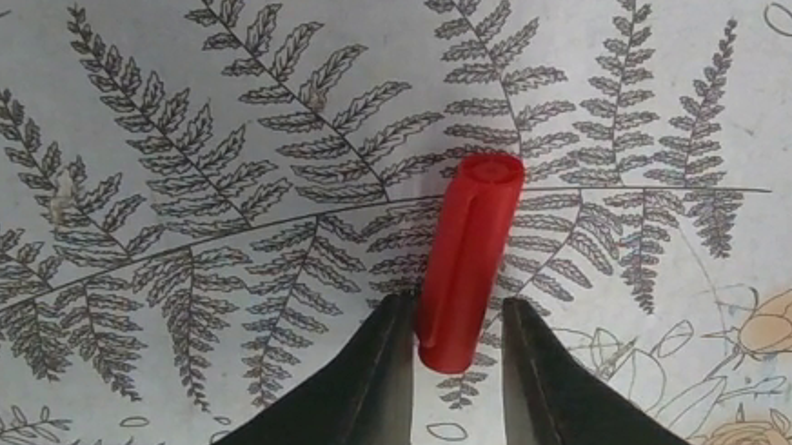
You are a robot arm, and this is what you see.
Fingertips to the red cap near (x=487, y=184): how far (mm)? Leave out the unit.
29
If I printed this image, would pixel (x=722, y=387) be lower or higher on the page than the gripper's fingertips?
lower
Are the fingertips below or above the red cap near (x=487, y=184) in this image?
below
